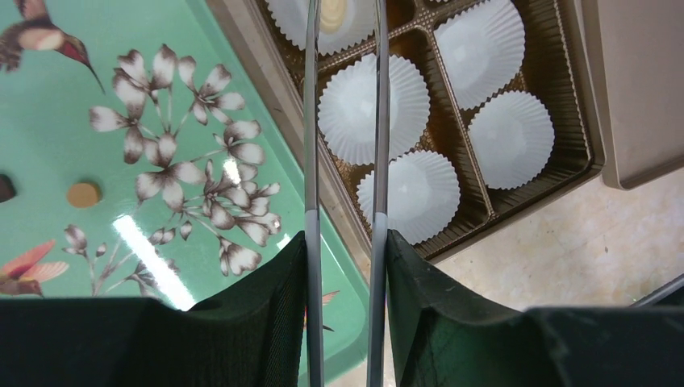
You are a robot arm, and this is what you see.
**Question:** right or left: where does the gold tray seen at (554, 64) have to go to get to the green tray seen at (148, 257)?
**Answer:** Left

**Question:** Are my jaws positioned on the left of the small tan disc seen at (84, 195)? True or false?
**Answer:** False

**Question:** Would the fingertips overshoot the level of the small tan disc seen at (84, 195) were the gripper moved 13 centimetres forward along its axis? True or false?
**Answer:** True

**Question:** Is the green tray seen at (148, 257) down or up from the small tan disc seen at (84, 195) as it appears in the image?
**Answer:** Down

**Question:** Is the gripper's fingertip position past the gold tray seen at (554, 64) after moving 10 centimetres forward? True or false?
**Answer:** False

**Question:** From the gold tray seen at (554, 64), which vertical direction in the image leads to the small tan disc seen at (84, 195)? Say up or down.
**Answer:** Down

